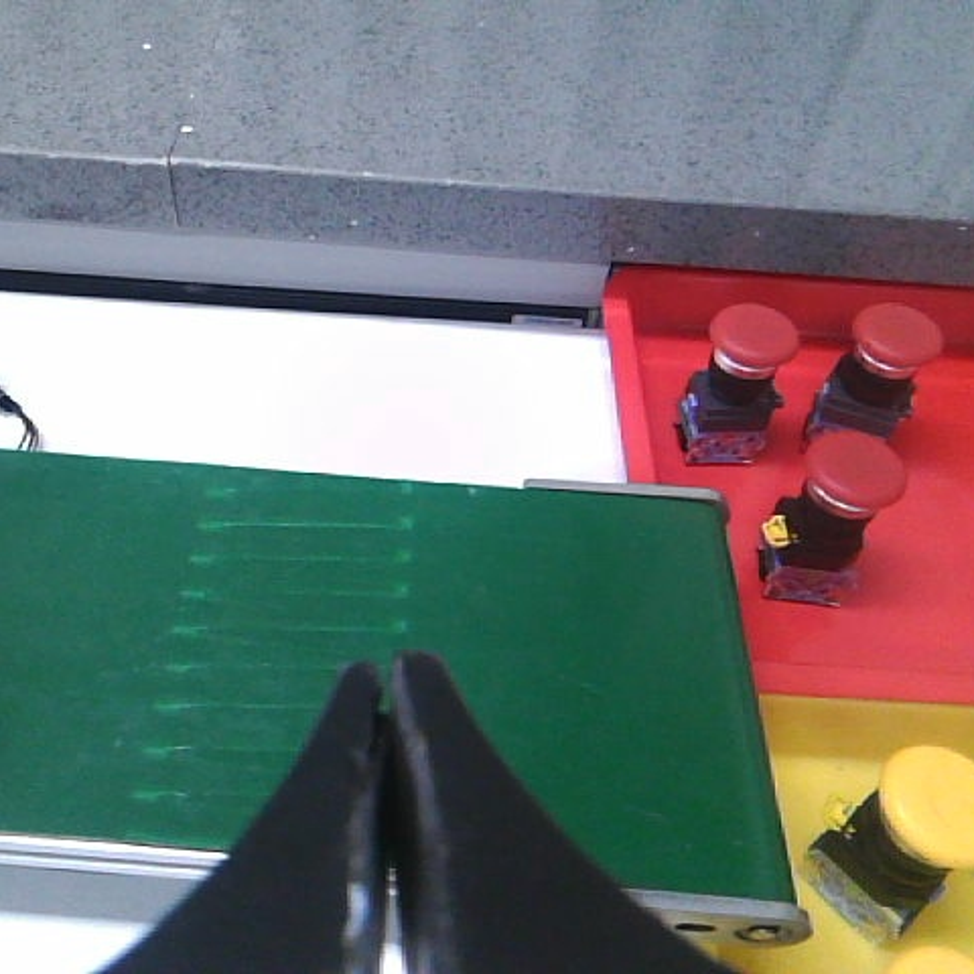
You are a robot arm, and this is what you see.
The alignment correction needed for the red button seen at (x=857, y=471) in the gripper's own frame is 179 mm to the right and 68 mm down.
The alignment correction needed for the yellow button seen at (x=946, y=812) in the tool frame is 165 mm to the right and 133 mm down.
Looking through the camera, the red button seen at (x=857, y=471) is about 389 mm away.
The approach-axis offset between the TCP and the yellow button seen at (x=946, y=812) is 149 mm.
